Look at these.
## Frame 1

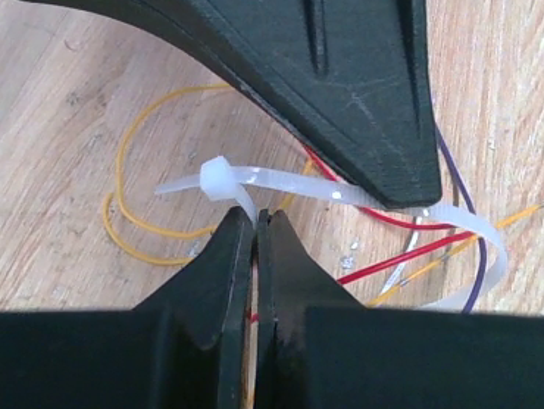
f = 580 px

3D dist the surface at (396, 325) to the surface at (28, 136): 30.6 centimeters
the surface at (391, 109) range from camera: 12.5 centimeters
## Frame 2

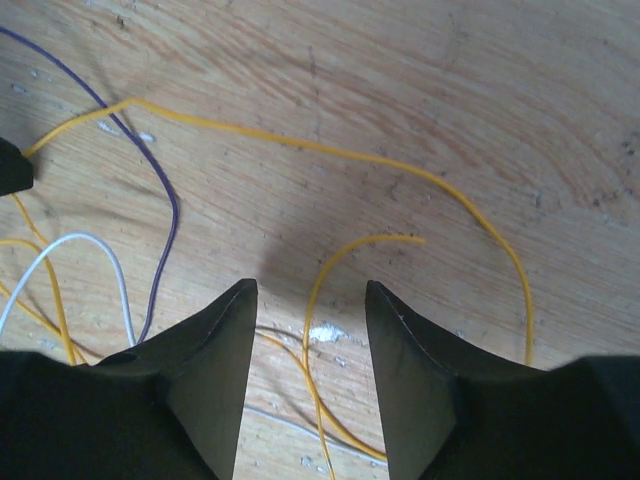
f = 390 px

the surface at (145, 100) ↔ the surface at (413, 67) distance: 10.1 centimeters
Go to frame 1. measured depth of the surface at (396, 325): 3.4 centimeters
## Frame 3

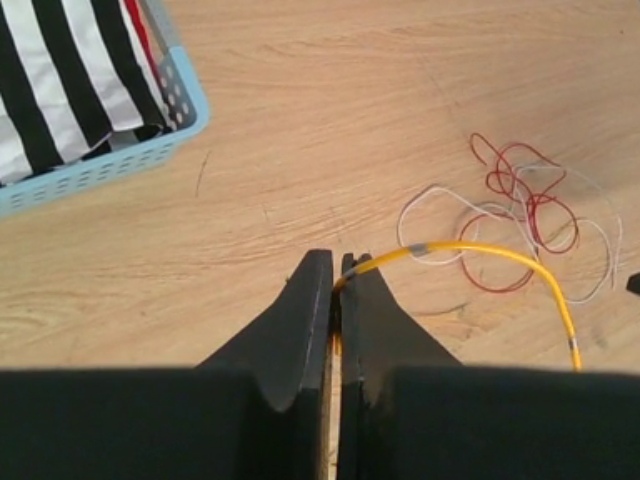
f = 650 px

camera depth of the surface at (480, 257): 61.1 centimeters
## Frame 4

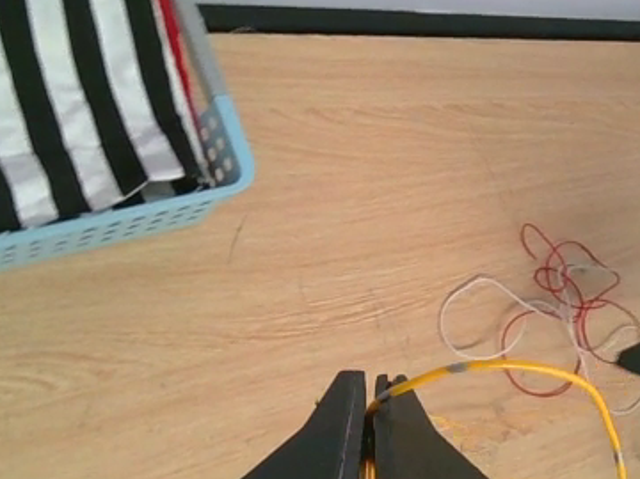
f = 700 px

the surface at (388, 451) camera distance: 9.4 centimeters
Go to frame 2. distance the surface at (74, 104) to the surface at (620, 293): 22.1 centimeters
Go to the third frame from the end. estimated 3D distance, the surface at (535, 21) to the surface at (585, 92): 2.9 centimeters
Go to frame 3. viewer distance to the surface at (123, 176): 49.1 centimeters
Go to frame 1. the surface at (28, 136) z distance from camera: 30.4 centimeters
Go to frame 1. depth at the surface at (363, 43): 12.6 centimeters
